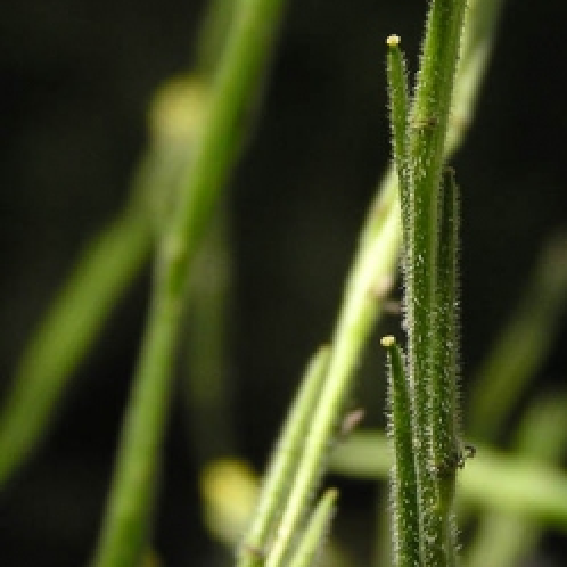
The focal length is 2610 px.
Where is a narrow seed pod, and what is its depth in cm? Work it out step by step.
Location: (447, 338)
Edges: (445, 474), (449, 169)
Apparent size = √((449 − 445)² + (474 − 169)²) = 305 px
True size ≈ 1.5 cm
Distance from the camera = focal length × true size / apparent size = 2610 × 1.5 / 305 = 12.8 cm
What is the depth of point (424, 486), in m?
0.13
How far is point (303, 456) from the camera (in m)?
0.16
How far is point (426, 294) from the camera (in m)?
0.13
